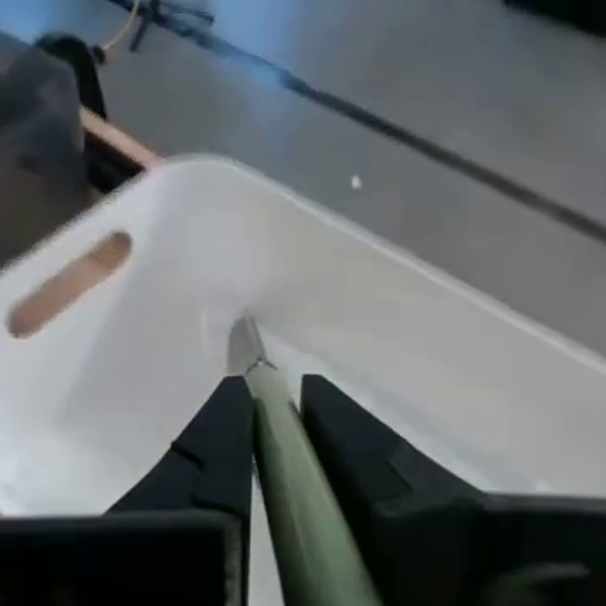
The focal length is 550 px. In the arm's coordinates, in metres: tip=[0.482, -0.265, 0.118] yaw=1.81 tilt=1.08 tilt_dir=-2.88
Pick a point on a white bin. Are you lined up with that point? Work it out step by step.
White bin: pixel (174, 307)
Where the gripper would land if lowered vertically: (265, 568)
Gap right in the picture ≈ -0.036 m
Gap up in the picture ≈ 0.102 m
Picture right, in the arm's axes = (cos(yaw), sin(yaw)) = (cos(1.81), sin(1.81)) = (-0.237, 0.972)
Picture up, in the arm's axes = (-sin(yaw), cos(yaw)) = (-0.972, -0.237)
Move = gap right × picture right + gap up × picture up = -0.036 × (-0.237, 0.972) + 0.102 × (-0.972, -0.237) = (-0.091, -0.059) m
New position = tip + move = (0.482, -0.265) + (-0.091, -0.059) = (0.391, -0.324) m
Distance to move = √((-0.091)² + (-0.059)²) = 0.108 m
Lined up (within 0.02 m)? 0.108 ≥ 0.02, so no
